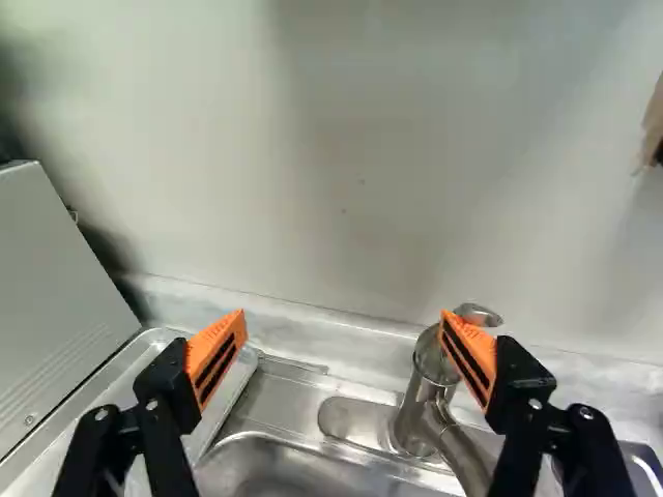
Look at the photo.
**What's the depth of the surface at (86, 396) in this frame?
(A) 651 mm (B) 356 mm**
B

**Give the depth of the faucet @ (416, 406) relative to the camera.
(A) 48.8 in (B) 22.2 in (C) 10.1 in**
C

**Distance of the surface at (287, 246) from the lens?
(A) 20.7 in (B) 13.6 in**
B

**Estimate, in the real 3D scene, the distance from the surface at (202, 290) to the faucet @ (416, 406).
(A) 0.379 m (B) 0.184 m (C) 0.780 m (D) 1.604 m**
A

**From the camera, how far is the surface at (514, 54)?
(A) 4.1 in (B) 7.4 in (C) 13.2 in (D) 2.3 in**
B

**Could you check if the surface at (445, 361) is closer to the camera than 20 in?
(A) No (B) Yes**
B

